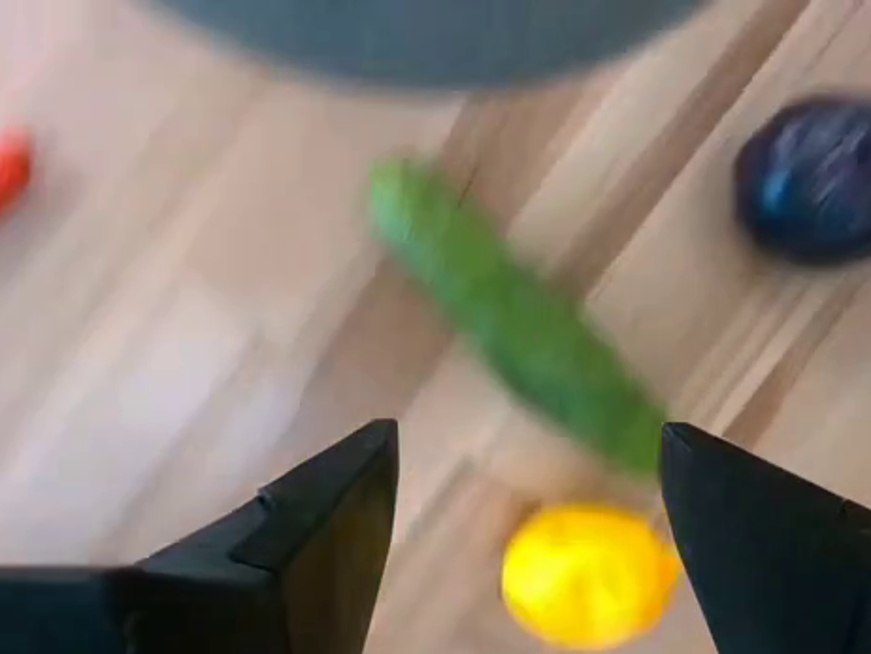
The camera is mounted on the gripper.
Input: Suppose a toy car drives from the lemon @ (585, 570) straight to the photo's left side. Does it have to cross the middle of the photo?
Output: Yes
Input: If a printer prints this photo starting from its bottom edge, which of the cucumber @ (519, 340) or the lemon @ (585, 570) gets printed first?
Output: The lemon
